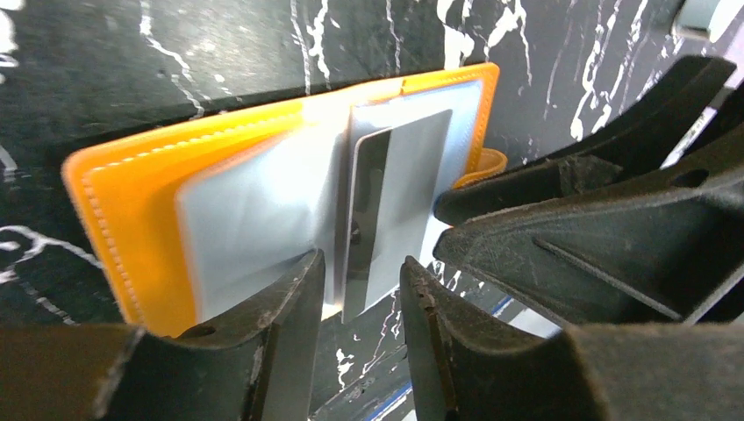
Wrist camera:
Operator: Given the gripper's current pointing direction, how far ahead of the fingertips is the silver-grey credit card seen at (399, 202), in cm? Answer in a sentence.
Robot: The fingertips would draw even with the silver-grey credit card seen at (399, 202) after a forward move of 1.9 centimeters.
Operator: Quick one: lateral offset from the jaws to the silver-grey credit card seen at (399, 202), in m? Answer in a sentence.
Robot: The lateral shift required before the jaws line up with the silver-grey credit card seen at (399, 202) is 0.016 meters right.
